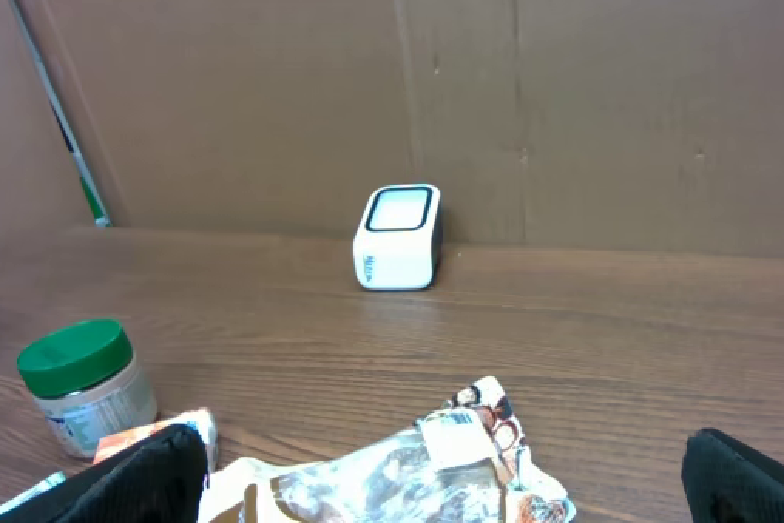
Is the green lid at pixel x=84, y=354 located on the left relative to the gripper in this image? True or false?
true
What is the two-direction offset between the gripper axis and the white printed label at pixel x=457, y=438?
right by 0.005 metres, then down by 0.153 metres
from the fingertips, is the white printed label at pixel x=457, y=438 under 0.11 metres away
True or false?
false
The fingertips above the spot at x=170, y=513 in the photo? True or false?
true
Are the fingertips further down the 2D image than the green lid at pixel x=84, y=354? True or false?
true
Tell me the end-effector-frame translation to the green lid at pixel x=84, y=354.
left by 0.254 metres, then down by 0.126 metres, then forward by 0.215 metres
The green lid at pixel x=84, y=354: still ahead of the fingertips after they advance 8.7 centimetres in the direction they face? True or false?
true
